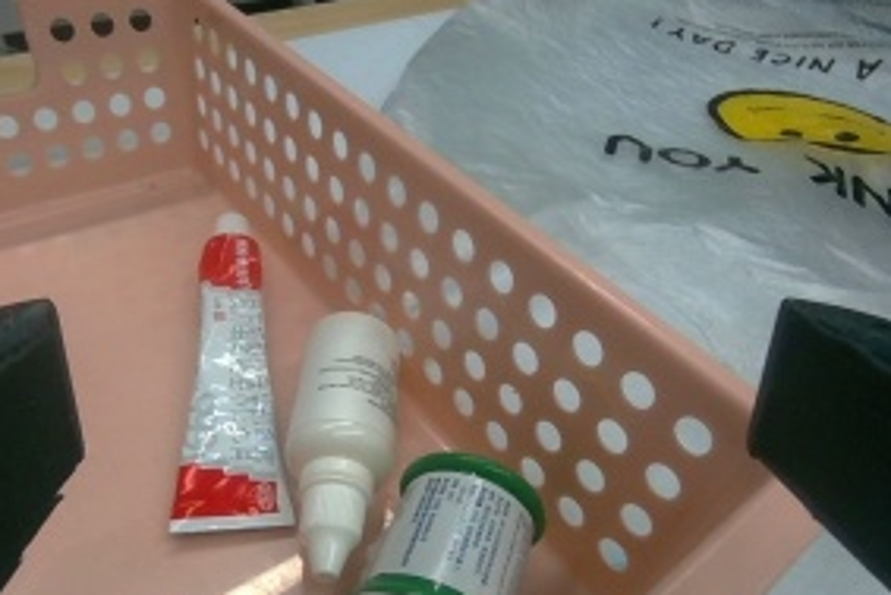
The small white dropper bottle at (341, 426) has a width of 2.8 centimetres.
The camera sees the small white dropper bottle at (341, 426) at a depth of 18.6 centimetres.
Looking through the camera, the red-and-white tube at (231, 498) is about 19.2 centimetres away.
